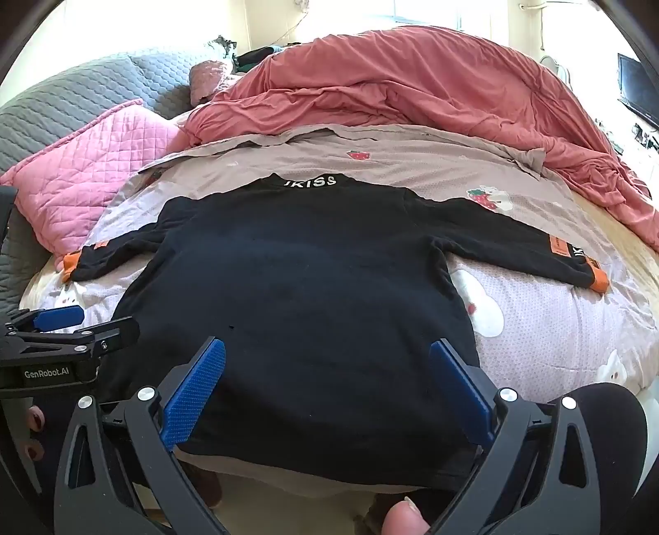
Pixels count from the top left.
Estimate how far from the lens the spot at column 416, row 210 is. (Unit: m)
Around 0.356 m.
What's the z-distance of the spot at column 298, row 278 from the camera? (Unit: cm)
Around 28.0 cm.
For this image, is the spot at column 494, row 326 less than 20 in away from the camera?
Yes.
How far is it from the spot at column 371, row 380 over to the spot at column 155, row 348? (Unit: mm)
Around 218 mm.
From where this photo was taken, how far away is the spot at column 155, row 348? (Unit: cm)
Around 21.3 cm.
